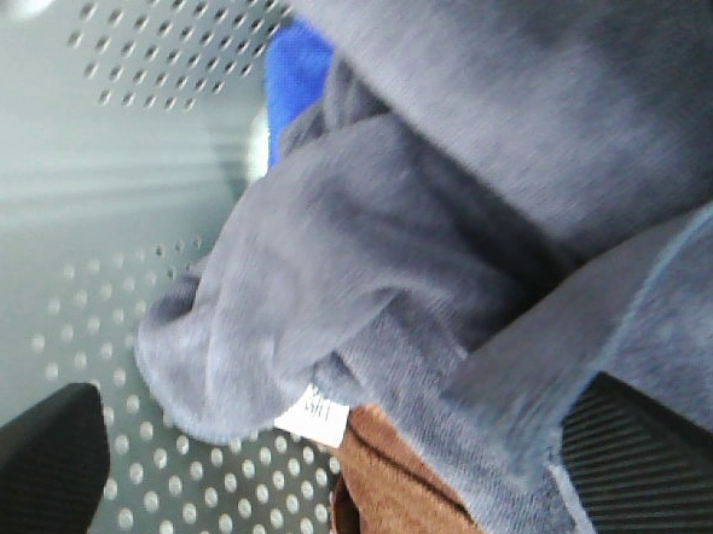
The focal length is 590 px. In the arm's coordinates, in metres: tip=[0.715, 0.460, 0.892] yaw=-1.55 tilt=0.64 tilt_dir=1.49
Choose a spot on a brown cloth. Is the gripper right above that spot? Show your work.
Brown cloth: pixel (405, 520)
Going straight down, the gripper lands at: (452, 328)
Gap right in the picture ≈ -0.020 m
Gap up in the picture ≈ -0.088 m
Picture right, in the arm's axes = (cos(yaw), sin(yaw)) = (cos(-1.55), sin(-1.55)) = (0.021, -1.000)
Picture up, in the arm's axes = (-sin(yaw), cos(yaw)) = (1.000, 0.021)
Move = gap right · picture right + gap up · picture up = -0.020 · (0.021, -1.000) + (-0.088) · (1.000, 0.021) = (-0.088, 0.018) m
Goal = tip + move = (0.715, 0.460) + (-0.088, 0.018) = (0.627, 0.478) m
Distance to move = √((-0.088)² + 0.018²) = 0.090 m
Lined up (within 0.02 m)? 0.090 ≥ 0.02, so no
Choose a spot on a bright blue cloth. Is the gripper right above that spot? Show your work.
Bright blue cloth: pixel (295, 73)
Going straight down, the gripper lands at: (452, 328)
Gap right in the picture ≈ -0.095 m
Gap up in the picture ≈ 0.068 m
Picture right, in the arm's axes = (cos(yaw), sin(yaw)) = (cos(-1.55), sin(-1.55)) = (0.021, -1.000)
Picture up, in the arm's axes = (-sin(yaw), cos(yaw)) = (1.000, 0.021)
Move = gap right · picture right + gap up · picture up = -0.095 · (0.021, -1.000) + 0.068 · (1.000, 0.021) = (0.066, 0.096) m
Goal = tip + move = (0.715, 0.460) + (0.066, 0.096) = (0.781, 0.556) m
Distance to move = √(0.066² + 0.096²) = 0.116 m
Lined up (within 0.02 m)? 0.116 ≥ 0.02, so no
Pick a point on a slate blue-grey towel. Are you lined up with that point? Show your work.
Slate blue-grey towel: pixel (430, 242)
Going straight down, the gripper lands at: (452, 328)
Gap right in the picture ≈ -0.006 m
Gap up in the picture ≈ 0.024 m
Picture right, in the arm's axes = (cos(yaw), sin(yaw)) = (cos(-1.55), sin(-1.55)) = (0.021, -1.000)
Picture up, in the arm's axes = (-sin(yaw), cos(yaw)) = (1.000, 0.021)
Move = gap right · picture right + gap up · picture up = -0.006 · (0.021, -1.000) + 0.024 · (1.000, 0.021) = (0.024, 0.007) m
Goal = tip + move = (0.715, 0.460) + (0.024, 0.007) = (0.739, 0.467) m
Distance to move = √(0.024² + 0.007²) = 0.025 m
Lined up (within 0.02 m)? 0.025 ≥ 0.02, so no
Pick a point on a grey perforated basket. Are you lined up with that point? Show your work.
Grey perforated basket: pixel (92, 180)
Going straight down, the gripper lands at: (452, 328)
Gap right in the picture ≈ -0.160 m
Gap up in the picture ≈ 0.024 m
Picture right, in the arm's axes = (cos(yaw), sin(yaw)) = (cos(-1.55), sin(-1.55)) = (0.021, -1.000)
Picture up, in the arm's axes = (-sin(yaw), cos(yaw)) = (1.000, 0.021)
Move = gap right · picture right + gap up · picture up = -0.160 · (0.021, -1.000) + 0.024 · (1.000, 0.021) = (0.021, 0.161) m
Goal = tip + move = (0.715, 0.460) + (0.021, 0.161) = (0.736, 0.621) m
Distance to move = √(0.021² + 0.161²) = 0.162 m
Lined up (within 0.02 m)? 0.162 ≥ 0.02, so no
